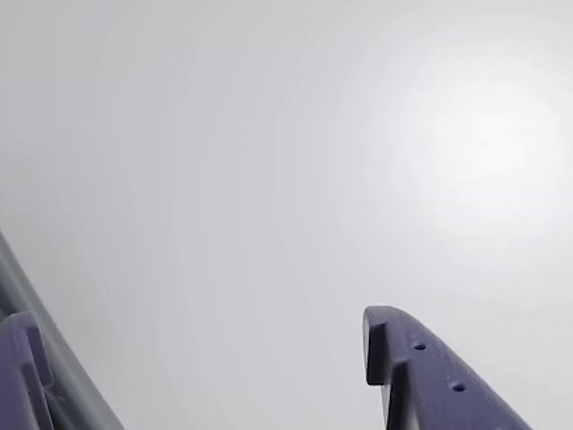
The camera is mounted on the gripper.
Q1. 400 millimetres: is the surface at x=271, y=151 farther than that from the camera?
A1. No.

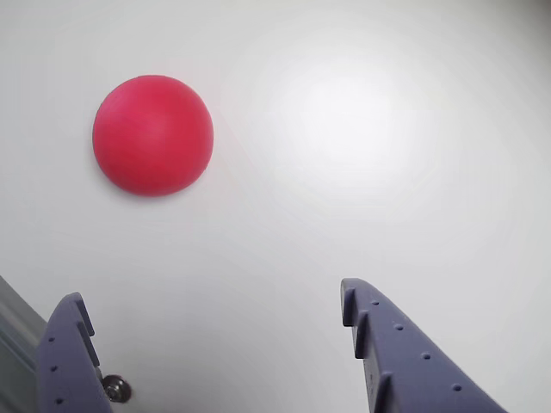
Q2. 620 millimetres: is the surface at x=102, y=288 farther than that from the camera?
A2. No.

